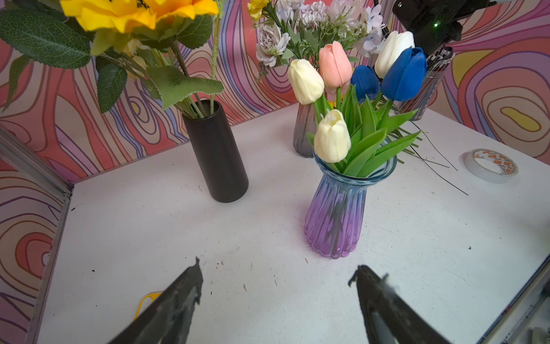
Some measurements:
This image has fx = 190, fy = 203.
> Determine whether the purple vase seen at column 337, row 207 is within 0.4 meters of the end-effector fingertips. Yes or no?
yes
> Estimate the left/right move needed to align the gripper with the black vase seen at column 210, row 135. In m, please. Round it. Reply in plain English.
0.12 meters to the left, approximately.
> Estimate depth: the black vase seen at column 210, row 135. In m, please. Round it. Reply in plain English.
About 0.34 meters.
